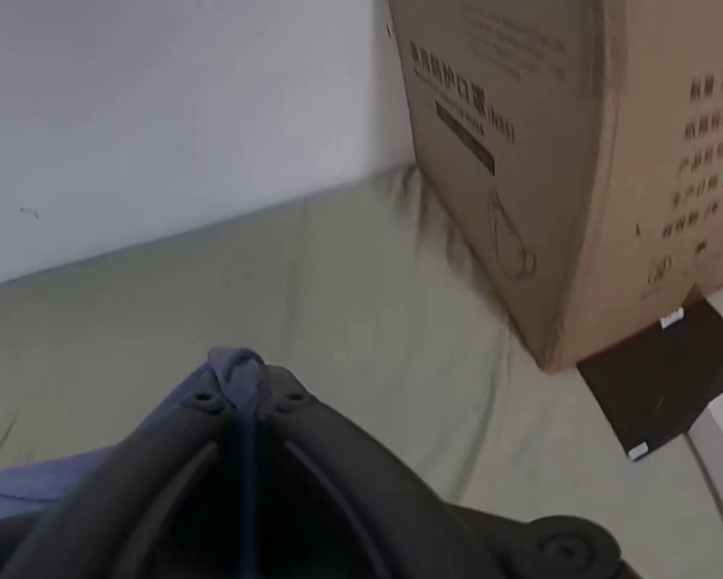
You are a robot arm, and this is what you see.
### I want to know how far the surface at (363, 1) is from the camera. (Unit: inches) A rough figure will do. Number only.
30

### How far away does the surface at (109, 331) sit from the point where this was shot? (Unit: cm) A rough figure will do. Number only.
78

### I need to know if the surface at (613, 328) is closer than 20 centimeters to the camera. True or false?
false

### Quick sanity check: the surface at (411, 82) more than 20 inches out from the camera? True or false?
true

